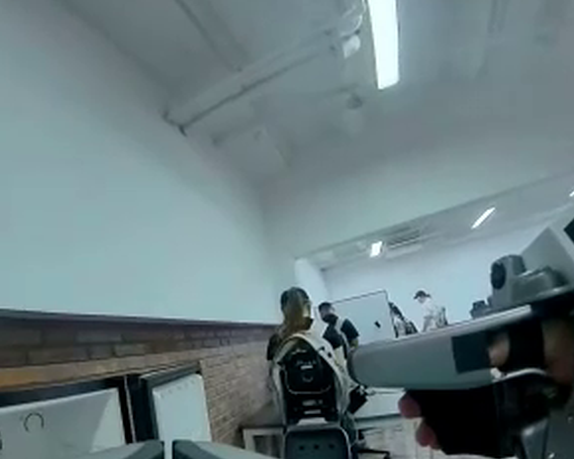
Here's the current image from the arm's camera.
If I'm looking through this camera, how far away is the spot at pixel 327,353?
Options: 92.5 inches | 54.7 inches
54.7 inches

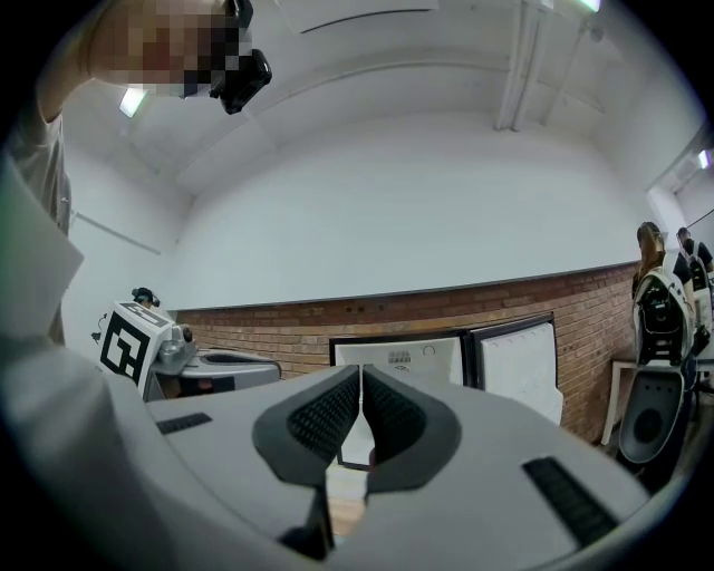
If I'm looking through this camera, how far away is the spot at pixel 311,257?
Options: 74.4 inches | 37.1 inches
37.1 inches

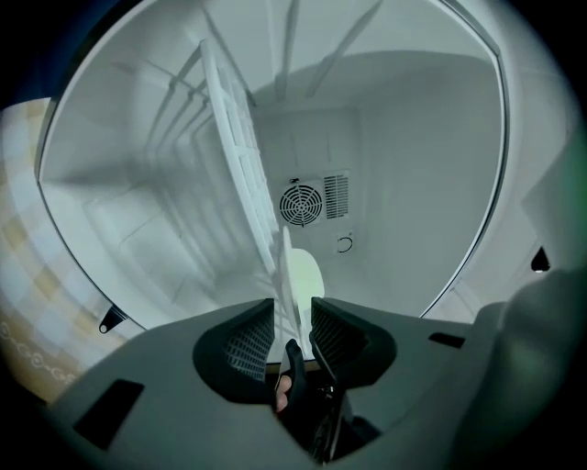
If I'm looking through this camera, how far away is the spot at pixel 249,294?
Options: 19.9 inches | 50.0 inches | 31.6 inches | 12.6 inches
12.6 inches

